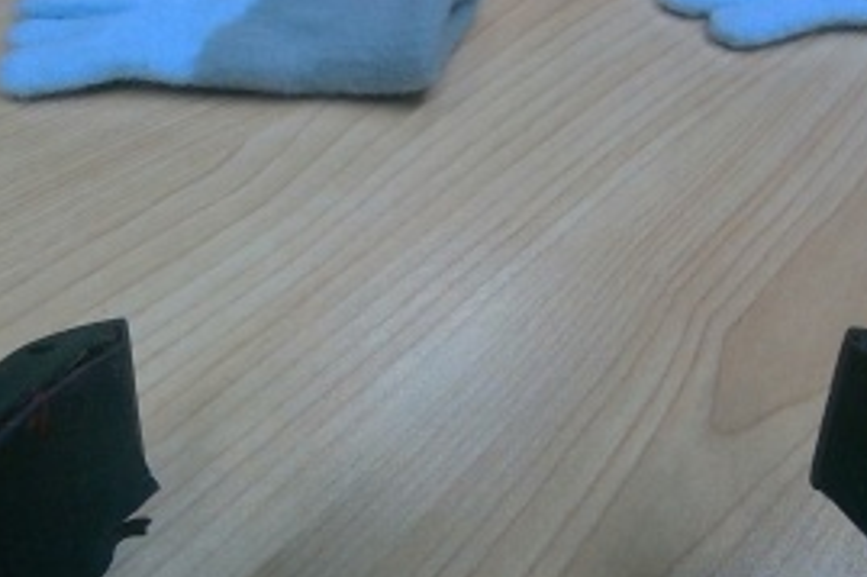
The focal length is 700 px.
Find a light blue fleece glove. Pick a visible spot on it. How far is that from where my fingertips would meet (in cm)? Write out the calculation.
Where the fingertips would meet: at (472, 372), depth ~ 11.4 cm
Light blue fleece glove: at (230, 17), depth ~ 19.7 cm
Forward = object depth - fingertip depth = 19.7 - 11.4 = 8.3 cm
Right of the fingertips ~ -6.1 cm
Down from the fingertips ~ -9.5 cm
Straight-line distance = sqrt(forward**2 + right**2 + down**2) = sqrt(8.3**2 + (-6.1)**2 + (-9.5)**2) = 14.0 cm
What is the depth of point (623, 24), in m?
0.215
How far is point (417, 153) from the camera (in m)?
0.178
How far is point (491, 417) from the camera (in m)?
0.130
